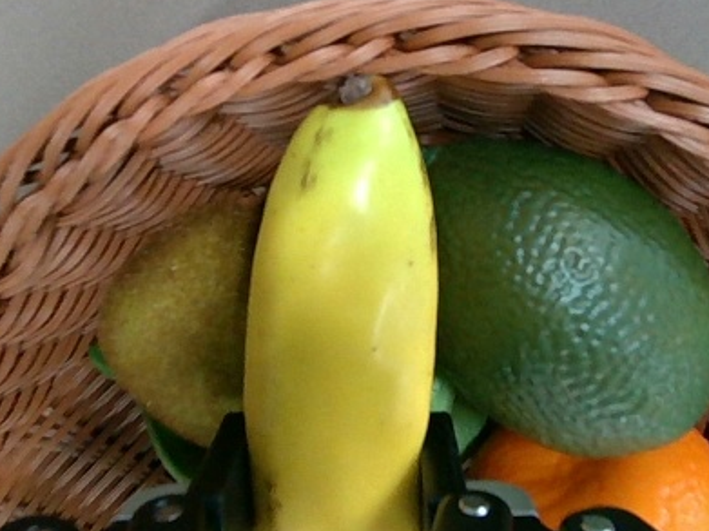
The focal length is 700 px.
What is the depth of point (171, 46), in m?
0.131
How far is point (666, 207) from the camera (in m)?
0.171
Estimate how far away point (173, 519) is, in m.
0.114
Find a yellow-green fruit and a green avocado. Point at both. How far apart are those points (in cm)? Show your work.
Yellow-green fruit: at (182, 319), depth ≈ 15.9 cm
Green avocado: at (579, 301), depth ≈ 14.2 cm
Difference across the image ≈ 8.5 cm
Depth difference = 15.9 - 14.2 = 1.7 cm
Distance = √(difference across the image² + depth difference²) = √(8.5² + 1.7²) = 8.7 cm
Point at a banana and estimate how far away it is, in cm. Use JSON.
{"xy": [339, 356], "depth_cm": 12.4}
